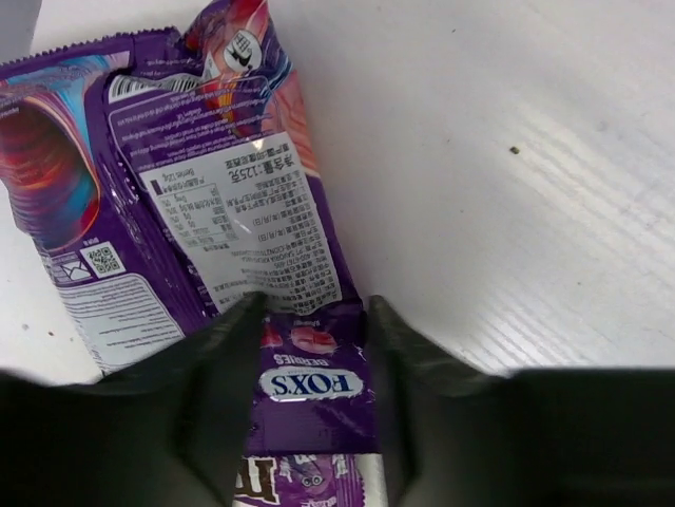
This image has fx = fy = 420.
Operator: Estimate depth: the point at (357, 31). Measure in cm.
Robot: 12.9
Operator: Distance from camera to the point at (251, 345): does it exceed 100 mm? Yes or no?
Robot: yes
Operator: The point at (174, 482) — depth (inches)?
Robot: 2.8
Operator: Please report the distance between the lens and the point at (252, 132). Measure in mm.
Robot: 122
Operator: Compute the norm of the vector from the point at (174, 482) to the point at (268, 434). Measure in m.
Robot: 0.091
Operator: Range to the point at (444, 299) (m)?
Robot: 0.147
